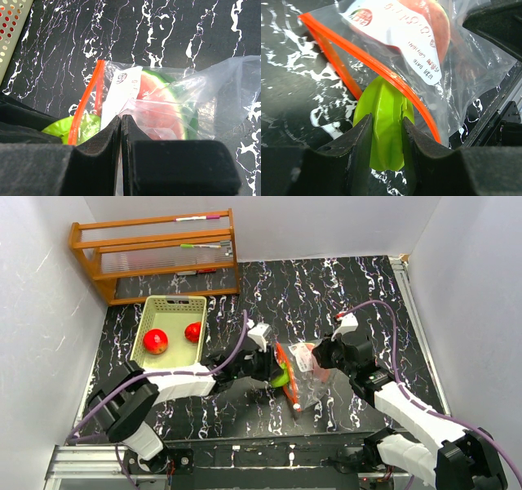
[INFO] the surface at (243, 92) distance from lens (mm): 217
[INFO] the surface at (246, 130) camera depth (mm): 209
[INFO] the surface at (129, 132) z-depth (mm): 101
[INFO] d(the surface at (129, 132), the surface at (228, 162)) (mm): 73
